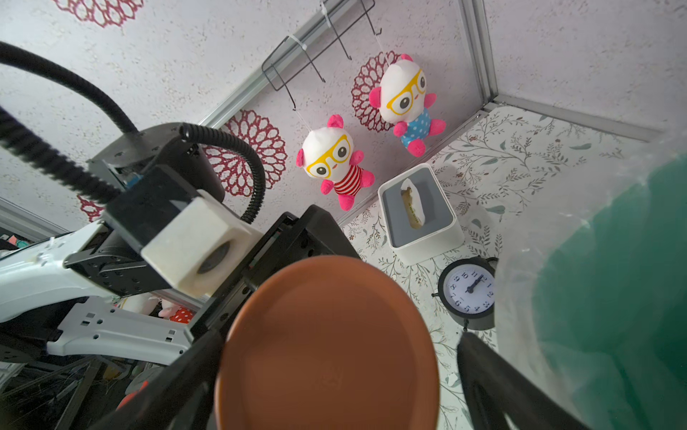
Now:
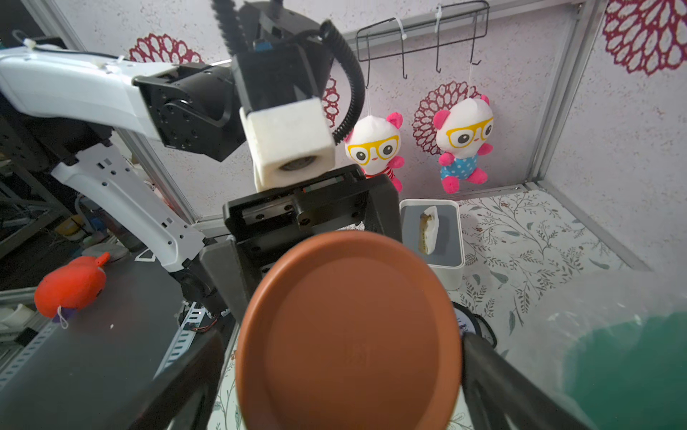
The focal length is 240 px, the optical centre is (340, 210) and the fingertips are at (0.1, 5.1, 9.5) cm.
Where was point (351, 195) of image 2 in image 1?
[293, 241]
